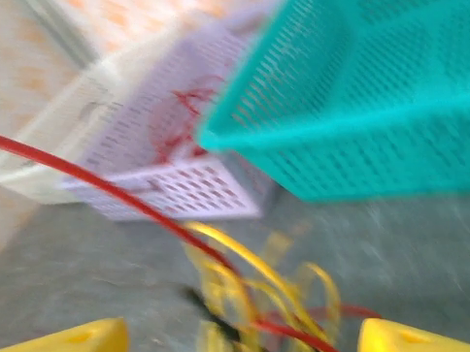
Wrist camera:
Tapping the teal basket near 396,79 on its left edge sends it which way, toward the centre or away from the centre of the image? -> away from the centre
A puck slides from the teal basket near 396,79 horizontally toward the right border of the image. Will it go over the image's central vertical line? -> no
